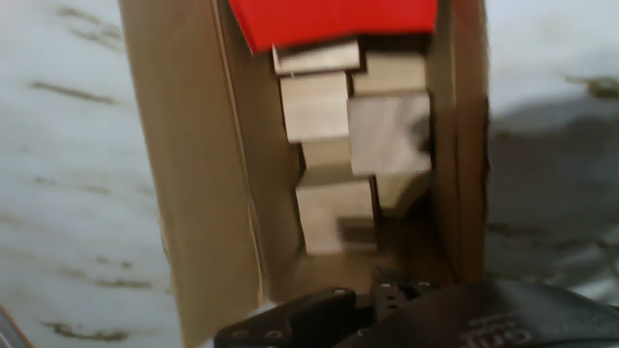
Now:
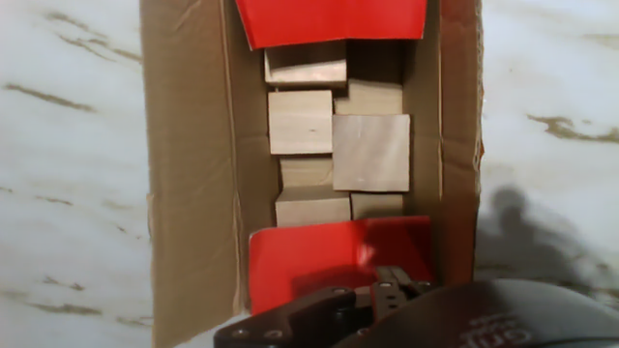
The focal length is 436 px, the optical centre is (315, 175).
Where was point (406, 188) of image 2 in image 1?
[428, 168]
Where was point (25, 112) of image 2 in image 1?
[54, 107]
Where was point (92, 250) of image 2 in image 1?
[134, 232]
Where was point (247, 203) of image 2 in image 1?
[264, 203]
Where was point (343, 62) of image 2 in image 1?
[355, 44]
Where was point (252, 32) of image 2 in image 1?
[252, 34]
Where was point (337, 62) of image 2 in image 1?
[348, 44]
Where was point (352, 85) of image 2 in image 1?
[370, 59]
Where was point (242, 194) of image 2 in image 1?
[258, 197]
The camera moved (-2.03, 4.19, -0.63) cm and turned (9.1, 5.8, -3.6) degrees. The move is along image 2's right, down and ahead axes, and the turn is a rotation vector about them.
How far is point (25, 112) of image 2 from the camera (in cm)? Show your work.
Same point in image 1: (54, 107)
Lens distortion: small
With the camera's turn undone = (54, 107) rotated by (-9.1, -5.8, 3.6) degrees = (-2, 156)
Disparity in y = 156 − 112 = 44 px
Pixels from centre = 156 − 175 = -19 px
Depth = (focal length × move down − pixels from centre × move ahead) ÷ disparity = (436 × 4.19 − (-19) × (-0.63)) ÷ 44 = (1826.84 − 11.97) ÷ 44 = 1814.87 ÷ 44 = 41.2 cm
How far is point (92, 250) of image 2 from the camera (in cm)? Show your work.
Same point in image 1: (134, 232)
Lens distortion: small
With the camera's turn undone = (134, 232) rotated by (-9.1, -5.8, 3.6) degrees = (67, 295)
Disparity in y = 295 − 250 = 45 px
Pixels from centre = 295 − 175 = 120 px
Depth = (focal length × move down − pixels from centre × move ahead) ÷ disparity = (436 × 4.19 − 120 × (-0.63)) ÷ 45 = (1826.84 − (-75.6)) ÷ 45 = 1902.44 ÷ 45 = 42.3 cm
